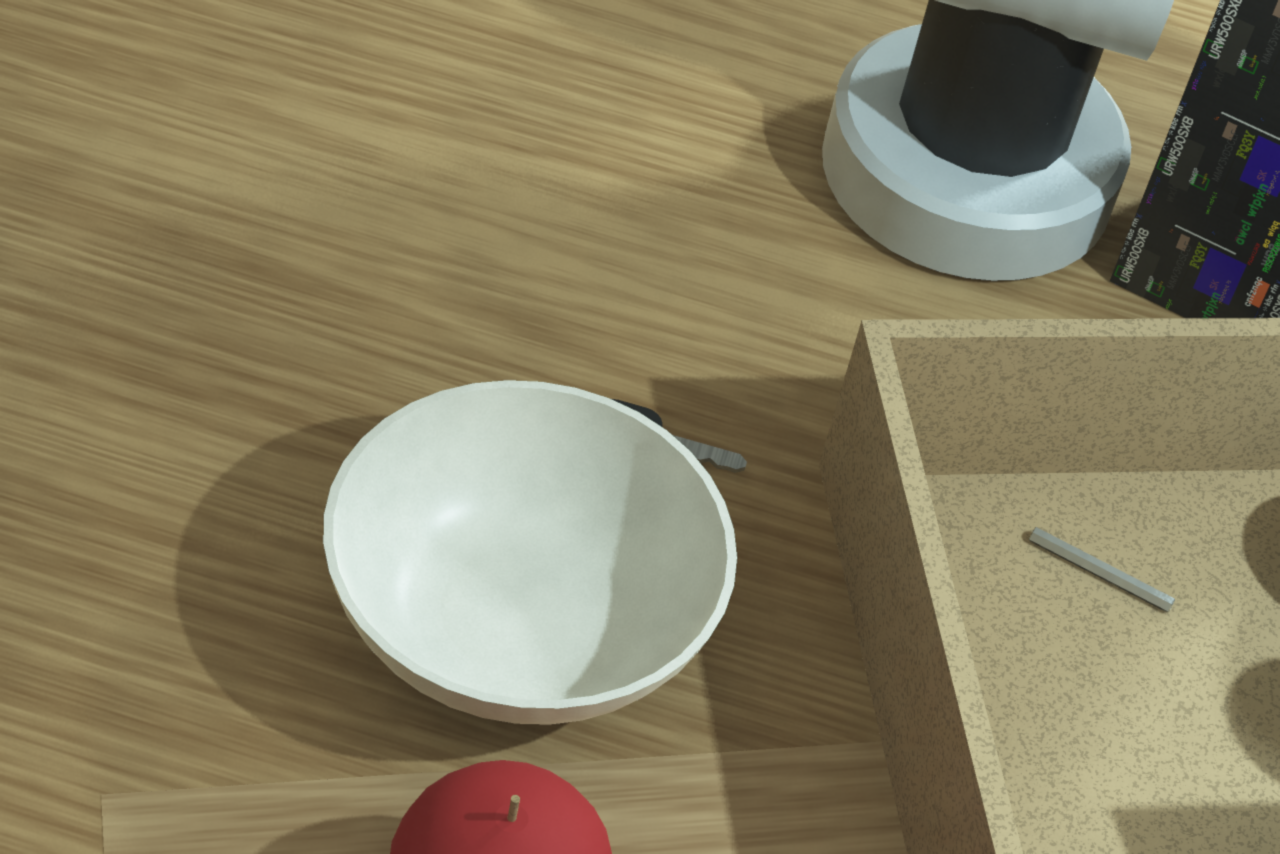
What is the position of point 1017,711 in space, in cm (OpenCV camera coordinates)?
(12.4, 9.3, 86.8)

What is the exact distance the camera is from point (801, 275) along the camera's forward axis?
990 millimetres

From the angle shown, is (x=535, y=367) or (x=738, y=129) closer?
(x=535, y=367)

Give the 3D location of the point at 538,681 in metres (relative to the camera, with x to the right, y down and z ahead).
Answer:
(-0.033, 0.082, 0.848)

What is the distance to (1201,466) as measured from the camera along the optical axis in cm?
94.7

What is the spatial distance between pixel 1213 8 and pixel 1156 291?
187 millimetres

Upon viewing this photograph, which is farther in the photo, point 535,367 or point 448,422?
point 535,367

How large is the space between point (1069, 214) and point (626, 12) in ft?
0.684

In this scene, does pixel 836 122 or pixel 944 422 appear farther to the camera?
pixel 836 122

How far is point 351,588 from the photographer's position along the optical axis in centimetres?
83.3

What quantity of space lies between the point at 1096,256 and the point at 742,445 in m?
0.180

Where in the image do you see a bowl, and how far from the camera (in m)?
(528, 550), 0.882 m

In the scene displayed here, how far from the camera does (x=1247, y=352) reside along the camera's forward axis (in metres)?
0.901

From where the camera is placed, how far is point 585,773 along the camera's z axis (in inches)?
32.76

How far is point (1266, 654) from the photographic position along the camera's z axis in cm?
89.8

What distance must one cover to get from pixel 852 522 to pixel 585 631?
99 mm

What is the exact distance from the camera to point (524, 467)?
0.888 m

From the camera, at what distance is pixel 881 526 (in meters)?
0.853
